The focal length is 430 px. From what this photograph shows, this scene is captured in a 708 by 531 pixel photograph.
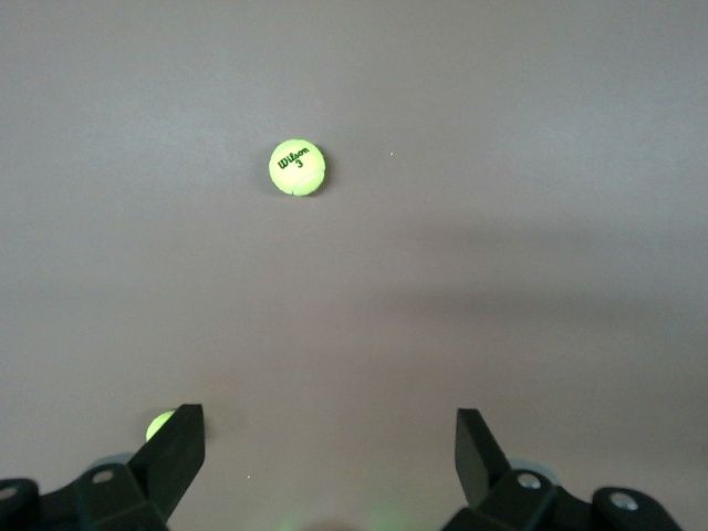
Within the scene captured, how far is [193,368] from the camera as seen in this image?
2.047ft

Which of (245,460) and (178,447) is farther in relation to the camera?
(245,460)

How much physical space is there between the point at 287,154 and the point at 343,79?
0.130m

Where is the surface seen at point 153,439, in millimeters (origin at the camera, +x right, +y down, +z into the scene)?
(-61, 50, 126)

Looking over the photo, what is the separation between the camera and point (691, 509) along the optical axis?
2.247 feet

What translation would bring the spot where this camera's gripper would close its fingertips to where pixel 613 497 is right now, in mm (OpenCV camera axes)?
(71, -9, -64)

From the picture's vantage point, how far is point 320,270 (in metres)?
0.595

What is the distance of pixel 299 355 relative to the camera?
62.1 cm

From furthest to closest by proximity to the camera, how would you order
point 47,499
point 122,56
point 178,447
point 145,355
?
point 145,355, point 122,56, point 178,447, point 47,499

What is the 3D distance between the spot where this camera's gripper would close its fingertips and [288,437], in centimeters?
53.0

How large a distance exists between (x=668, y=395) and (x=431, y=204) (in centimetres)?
46.8

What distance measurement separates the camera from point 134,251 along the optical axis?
587mm

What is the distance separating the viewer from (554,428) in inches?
25.66

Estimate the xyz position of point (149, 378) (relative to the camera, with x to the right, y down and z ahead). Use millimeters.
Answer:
(-305, 160, 626)

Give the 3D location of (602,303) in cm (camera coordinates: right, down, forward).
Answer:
(35.1, 4.8, 61.1)

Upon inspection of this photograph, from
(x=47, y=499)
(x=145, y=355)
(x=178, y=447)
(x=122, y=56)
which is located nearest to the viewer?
(x=47, y=499)

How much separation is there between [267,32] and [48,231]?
397 mm

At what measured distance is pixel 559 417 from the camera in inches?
25.50

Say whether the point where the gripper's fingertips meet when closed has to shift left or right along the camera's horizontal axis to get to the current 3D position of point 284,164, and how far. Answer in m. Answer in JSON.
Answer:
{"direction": "left", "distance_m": 0.076}

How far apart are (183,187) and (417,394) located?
0.441 meters

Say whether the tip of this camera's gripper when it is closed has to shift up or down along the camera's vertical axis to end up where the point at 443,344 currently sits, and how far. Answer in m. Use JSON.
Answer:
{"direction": "down", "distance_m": 0.045}

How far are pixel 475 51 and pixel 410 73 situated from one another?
8.5 centimetres

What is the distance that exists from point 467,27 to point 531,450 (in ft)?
2.008

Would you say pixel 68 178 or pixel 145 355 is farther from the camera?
pixel 145 355

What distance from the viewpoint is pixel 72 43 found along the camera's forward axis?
531mm

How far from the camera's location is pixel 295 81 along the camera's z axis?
0.543 metres
